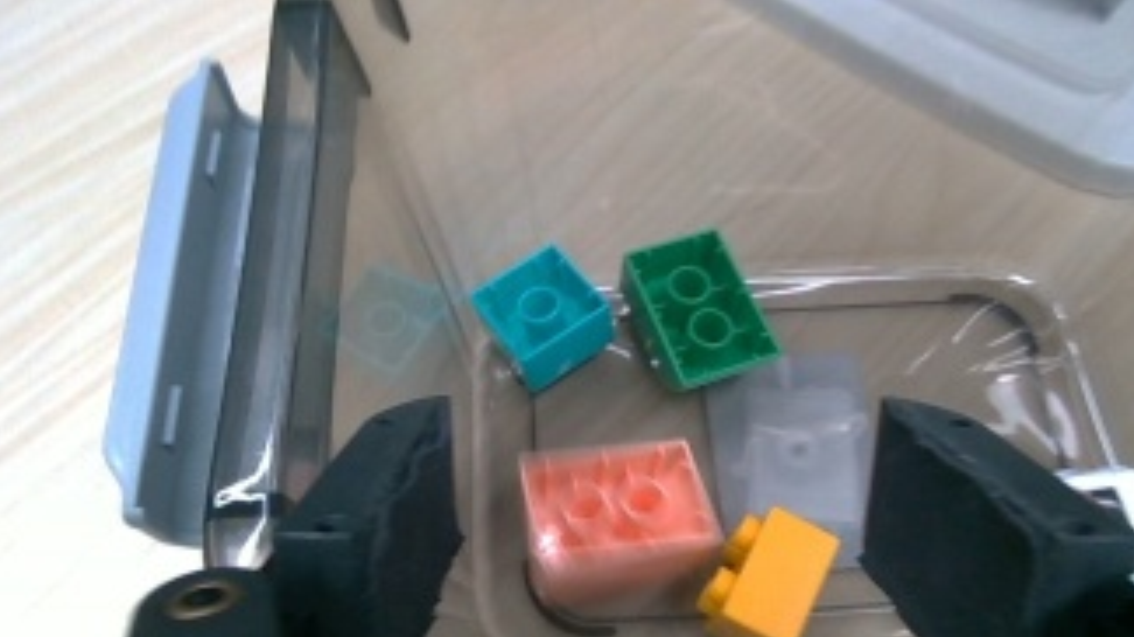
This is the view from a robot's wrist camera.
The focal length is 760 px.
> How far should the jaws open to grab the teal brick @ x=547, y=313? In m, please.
0.033 meters
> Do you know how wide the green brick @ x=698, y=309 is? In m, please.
0.035 meters
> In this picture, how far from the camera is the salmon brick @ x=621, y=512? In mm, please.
195 millimeters
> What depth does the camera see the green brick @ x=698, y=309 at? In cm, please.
23.1 centimeters
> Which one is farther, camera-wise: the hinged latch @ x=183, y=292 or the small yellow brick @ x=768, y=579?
the small yellow brick
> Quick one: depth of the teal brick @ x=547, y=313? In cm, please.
23.6 centimeters
